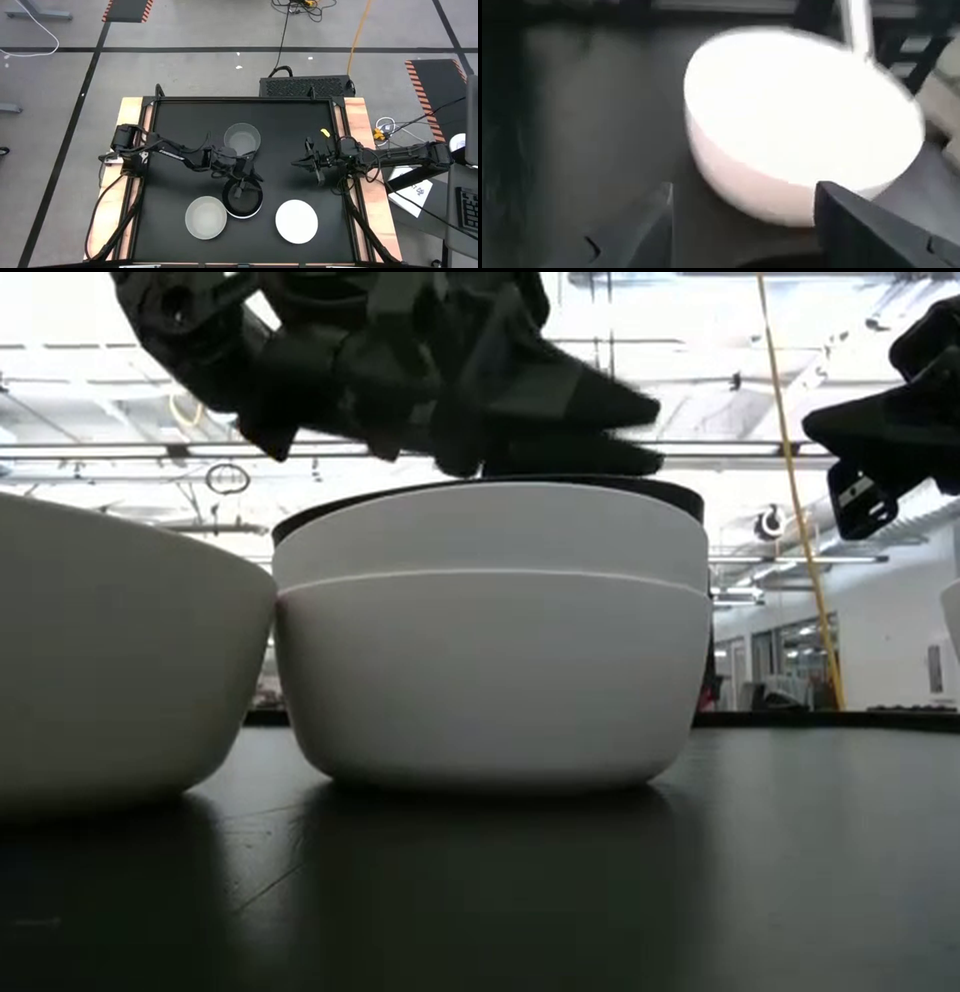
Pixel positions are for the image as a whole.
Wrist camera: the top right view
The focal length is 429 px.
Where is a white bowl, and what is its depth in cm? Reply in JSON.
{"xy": [802, 132], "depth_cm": 34.9}
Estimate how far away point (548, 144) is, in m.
0.303
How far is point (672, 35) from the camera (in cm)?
45.7
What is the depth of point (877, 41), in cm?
59.5
